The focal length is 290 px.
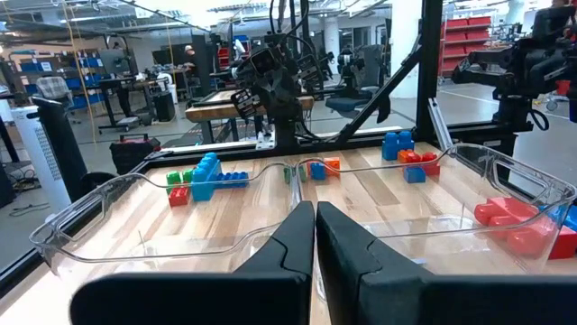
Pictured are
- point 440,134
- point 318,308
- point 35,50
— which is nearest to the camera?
point 318,308

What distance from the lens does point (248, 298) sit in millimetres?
35

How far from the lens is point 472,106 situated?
4773 millimetres

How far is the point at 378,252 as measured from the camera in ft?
0.220

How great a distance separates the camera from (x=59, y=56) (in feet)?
15.025

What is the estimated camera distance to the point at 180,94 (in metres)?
5.160

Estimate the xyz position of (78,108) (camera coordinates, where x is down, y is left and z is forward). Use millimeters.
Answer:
(-952, 3571, 4883)

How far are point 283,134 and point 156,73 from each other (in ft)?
16.409

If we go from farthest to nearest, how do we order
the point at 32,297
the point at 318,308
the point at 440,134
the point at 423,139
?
the point at 423,139 → the point at 440,134 → the point at 32,297 → the point at 318,308

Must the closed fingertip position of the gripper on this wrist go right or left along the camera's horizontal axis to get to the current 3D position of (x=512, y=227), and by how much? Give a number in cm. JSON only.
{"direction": "right", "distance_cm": 25.7}

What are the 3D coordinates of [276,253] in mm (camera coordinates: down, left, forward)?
(20, 3, 67)

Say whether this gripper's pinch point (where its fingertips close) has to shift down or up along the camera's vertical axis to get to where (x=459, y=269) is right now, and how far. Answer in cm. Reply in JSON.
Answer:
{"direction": "down", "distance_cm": 9.8}

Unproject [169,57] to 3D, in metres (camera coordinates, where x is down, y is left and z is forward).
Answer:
(-1.831, 2.061, 4.936)

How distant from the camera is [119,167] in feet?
10.559

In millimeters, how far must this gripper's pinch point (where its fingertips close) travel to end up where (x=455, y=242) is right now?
337

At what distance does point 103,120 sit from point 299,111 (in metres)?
5.423

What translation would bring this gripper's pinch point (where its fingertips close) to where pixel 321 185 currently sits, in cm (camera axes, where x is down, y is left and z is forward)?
(2.1, -5.1, 46.2)

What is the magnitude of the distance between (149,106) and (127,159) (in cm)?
219.6

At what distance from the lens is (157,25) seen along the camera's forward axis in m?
4.759

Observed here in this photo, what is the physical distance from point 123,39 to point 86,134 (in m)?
1.779

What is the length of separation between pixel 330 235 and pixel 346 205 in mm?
418

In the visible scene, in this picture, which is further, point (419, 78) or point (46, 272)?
point (419, 78)

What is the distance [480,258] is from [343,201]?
0.215m

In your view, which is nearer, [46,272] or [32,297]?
[32,297]

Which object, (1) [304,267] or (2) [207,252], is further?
(2) [207,252]

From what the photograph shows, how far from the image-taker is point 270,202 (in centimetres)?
52.6

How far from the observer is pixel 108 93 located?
500.3cm
